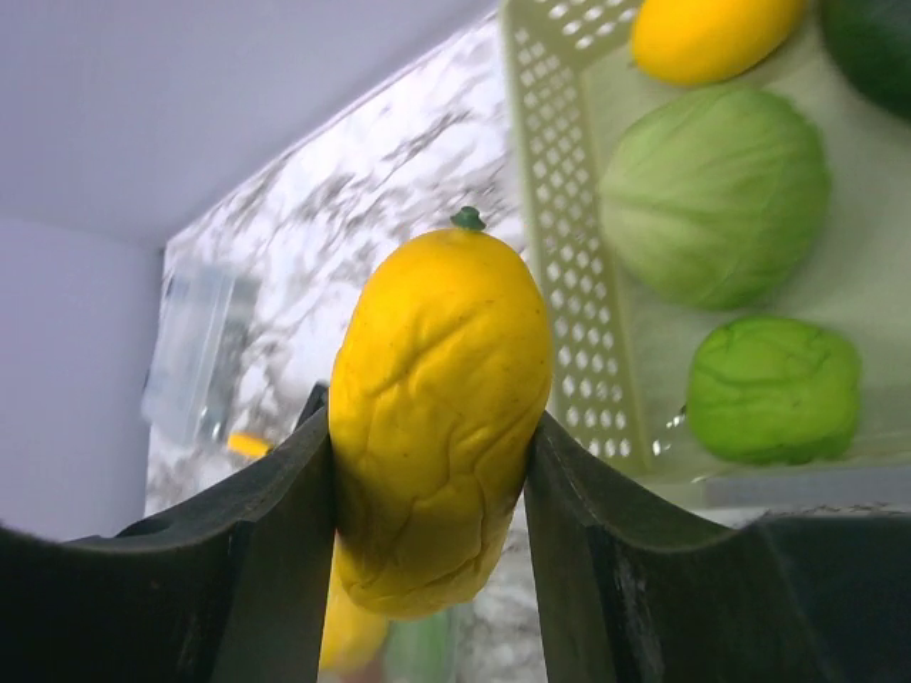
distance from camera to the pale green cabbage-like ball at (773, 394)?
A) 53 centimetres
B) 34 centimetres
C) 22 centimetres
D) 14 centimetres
C

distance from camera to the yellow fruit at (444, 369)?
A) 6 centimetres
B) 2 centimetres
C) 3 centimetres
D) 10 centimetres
D

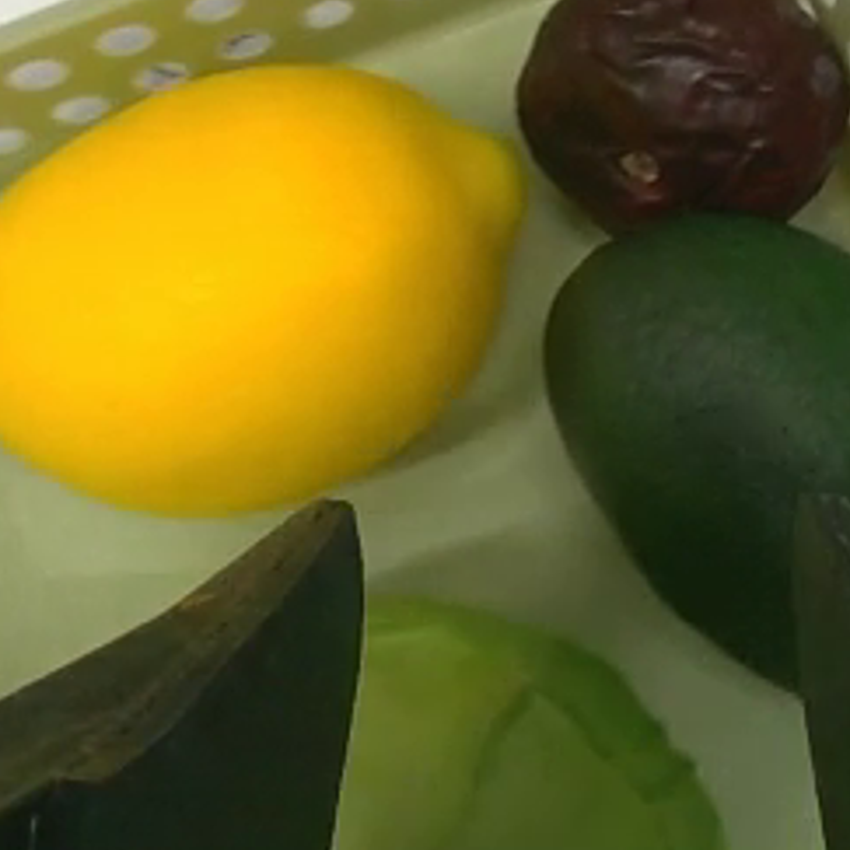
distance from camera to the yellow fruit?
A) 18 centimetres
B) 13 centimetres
A

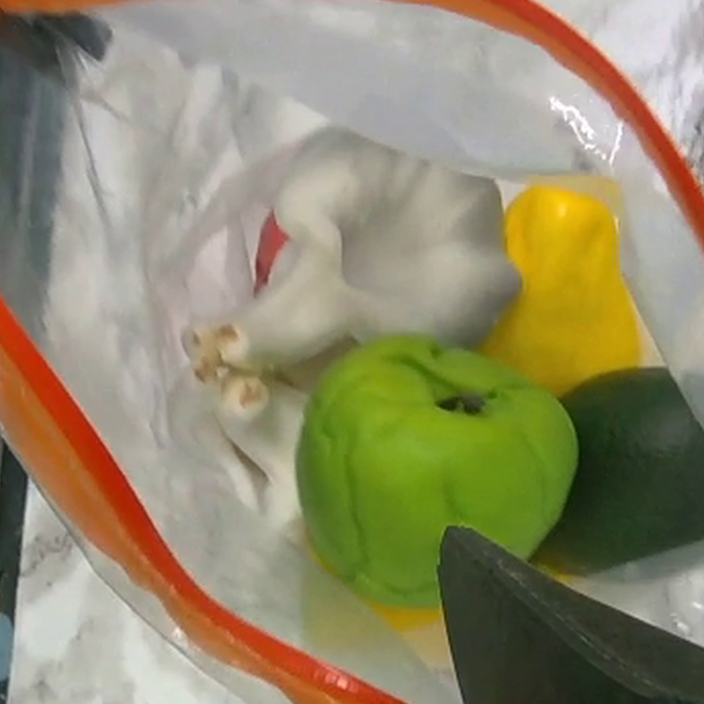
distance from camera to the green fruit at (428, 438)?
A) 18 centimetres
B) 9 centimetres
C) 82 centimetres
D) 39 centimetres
A

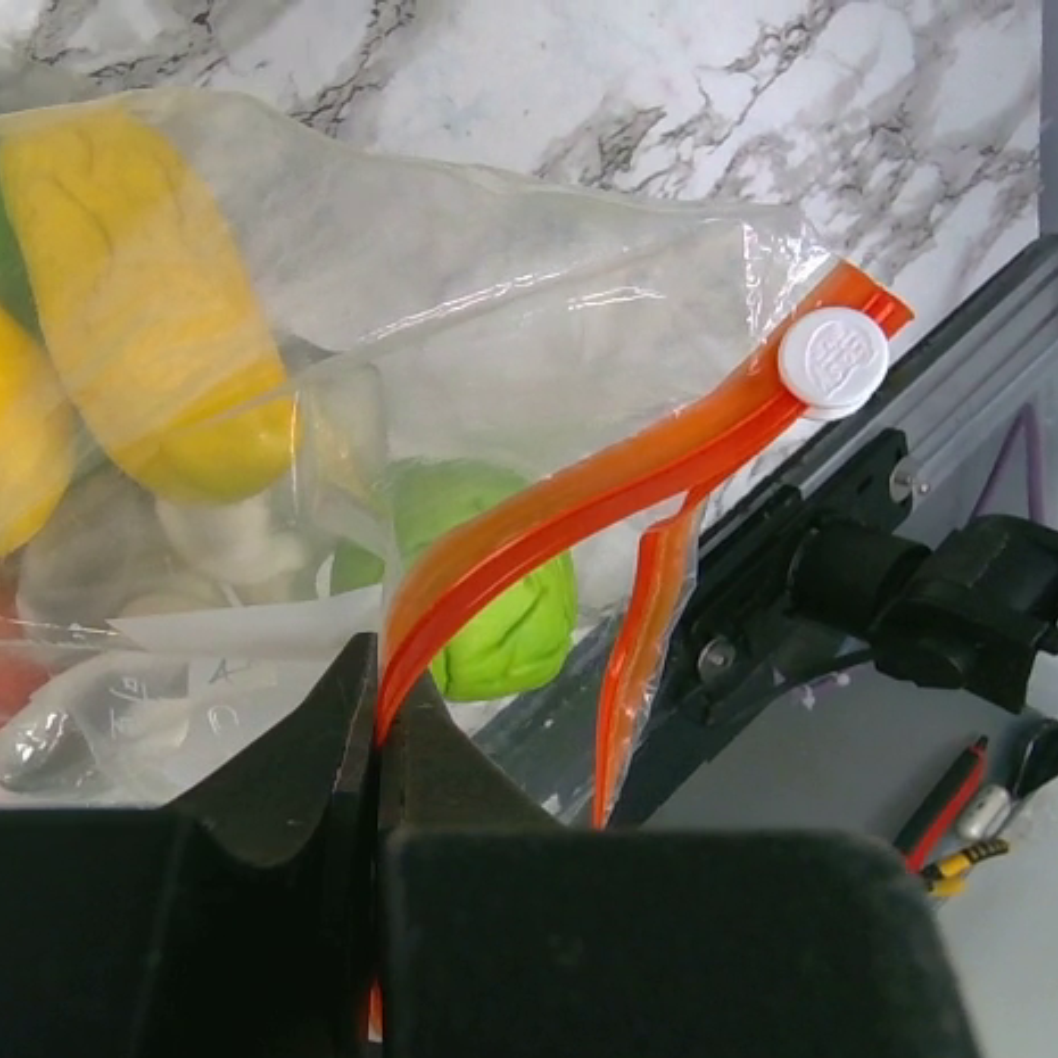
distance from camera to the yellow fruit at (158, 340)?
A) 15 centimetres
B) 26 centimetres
B

